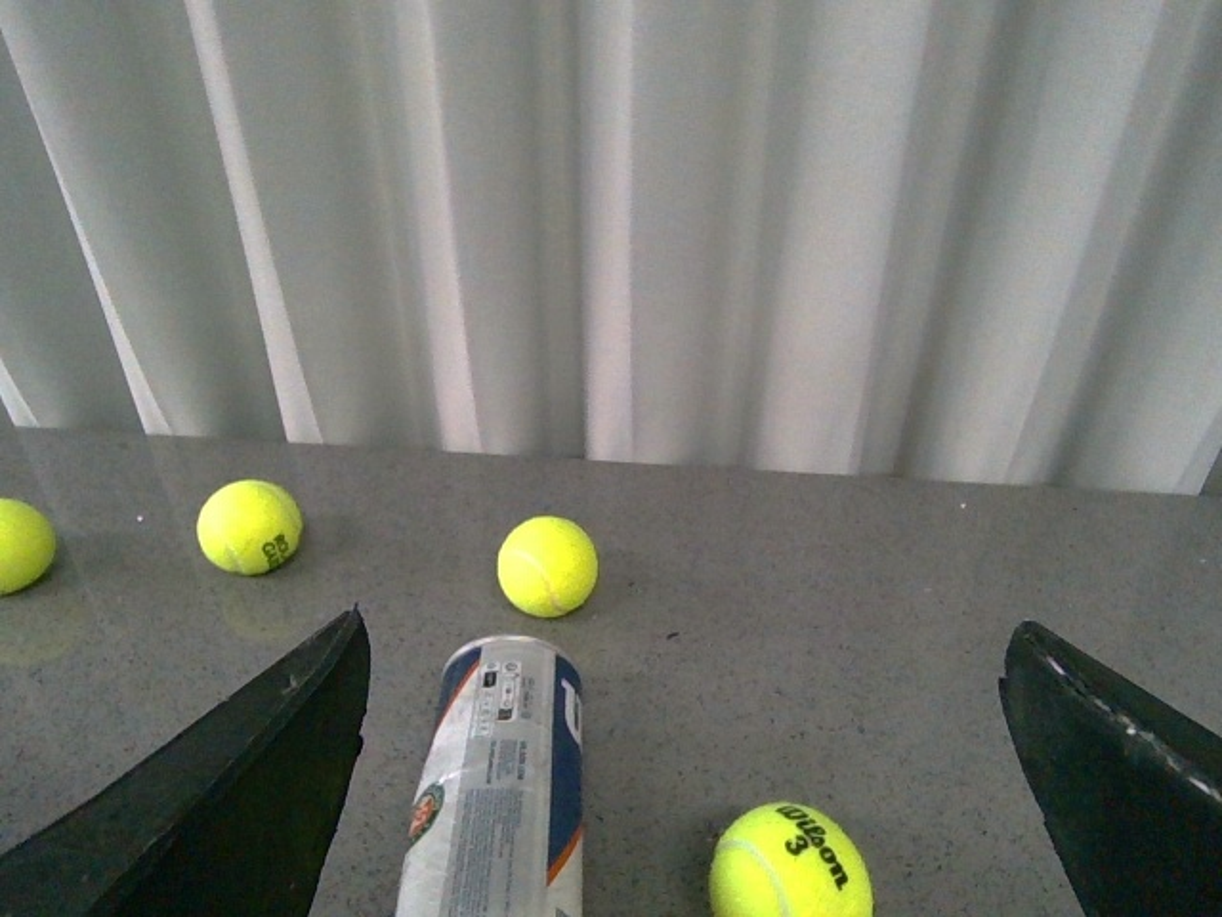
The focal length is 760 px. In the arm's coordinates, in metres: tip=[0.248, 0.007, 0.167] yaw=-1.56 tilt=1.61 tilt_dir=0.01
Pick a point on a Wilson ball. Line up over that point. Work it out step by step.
Wilson ball: at (787, 866)
Going straight down, the gripper lands: below the picture
Gap right in the picture ≈ 0.056 m
Gap up in the picture ≈ 0.115 m
Picture right, in the arm's axes = (cos(yaw), sin(yaw)) = (cos(-1.56), sin(-1.56)) = (0.011, -1.000)
Picture up, in the arm's axes = (-sin(yaw), cos(yaw)) = (1.000, 0.011)
Move = gap right * picture right + gap up * picture up = 0.056 * (0.011, -1.000) + 0.115 * (1.000, 0.011) = (0.116, -0.055) m
New position = tip + move = (0.248, 0.007) + (0.116, -0.055) = (0.364, -0.048) m
Length of the move = sqrt(0.116^2 + (-0.055)^2) = 0.128 m
Lined up already (within 0.02 m)? 0.128 >= 0.02, so no
